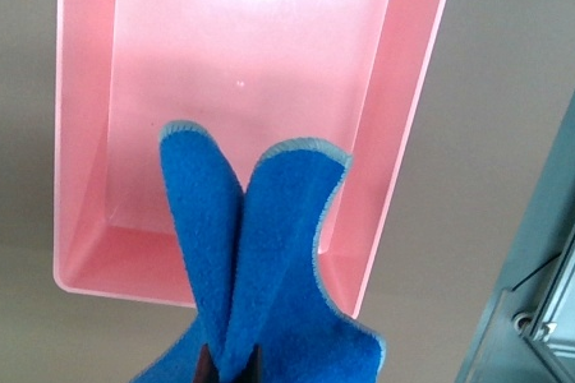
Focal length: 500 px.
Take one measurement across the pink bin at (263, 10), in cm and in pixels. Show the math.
True span ≈ 24.2 cm
Opposite edges: (57, 89), (417, 97)
Apparent span = √((417 − 57)² + (97 − 89)²) = 360 px
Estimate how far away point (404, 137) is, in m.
0.34
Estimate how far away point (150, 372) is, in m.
0.16
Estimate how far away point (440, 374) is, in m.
0.55
